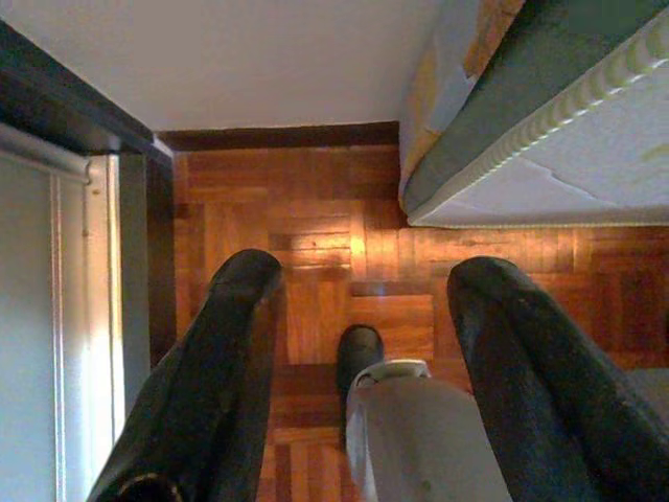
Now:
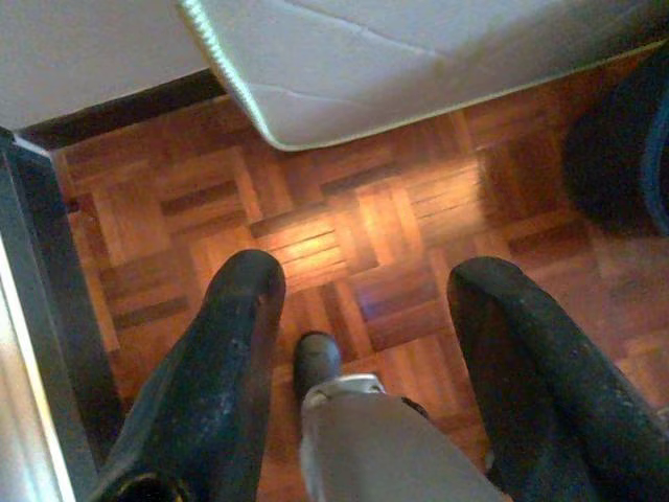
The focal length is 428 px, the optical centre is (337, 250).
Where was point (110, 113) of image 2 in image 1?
[246, 134]
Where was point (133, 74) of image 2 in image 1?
[289, 114]
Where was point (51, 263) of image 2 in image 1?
[155, 270]
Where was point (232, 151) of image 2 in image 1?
[353, 203]
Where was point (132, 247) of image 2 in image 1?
hidden
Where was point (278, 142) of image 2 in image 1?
[410, 220]
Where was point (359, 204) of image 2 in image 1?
hidden
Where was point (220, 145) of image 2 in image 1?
[342, 195]
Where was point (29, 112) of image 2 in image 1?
[175, 118]
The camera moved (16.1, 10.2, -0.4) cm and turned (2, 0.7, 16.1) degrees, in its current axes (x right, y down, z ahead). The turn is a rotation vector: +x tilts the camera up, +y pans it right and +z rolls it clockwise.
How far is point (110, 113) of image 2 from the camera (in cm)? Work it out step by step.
Match in image 1: (246, 134)
Lens distortion: small
Without the rotation = (246, 134) rotated by (-2, -0.7, -16.1) degrees = (215, 180)
Parallax in x = 215 - 110 = 105 px
Pixels from centre = 215 - 337 = -122 px
Depth = (focal length × move right - pixels from centre × move ahead) / parallax = (428 × 16.1 - (-122) × (-0.4)) / 105 = (6890.8 - 48.8) / 105 = 6842 / 105 = 65.2 cm
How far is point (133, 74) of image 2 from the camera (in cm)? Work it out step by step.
Match in image 1: (289, 114)
Lens distortion: small
Without the rotation = (289, 114) rotated by (-2, -0.7, -16.1) degrees = (251, 149)
Parallax in x = 251 - 133 = 118 px
Pixels from centre = 251 - 337 = -86 px
Depth = (focal length × move right - pixels from centre × move ahead) / parallax = (428 × 16.1 - (-86) × (-0.4)) / 118 = (6890.8 - 34.4) / 118 = 6856.4 / 118 = 58.1 cm
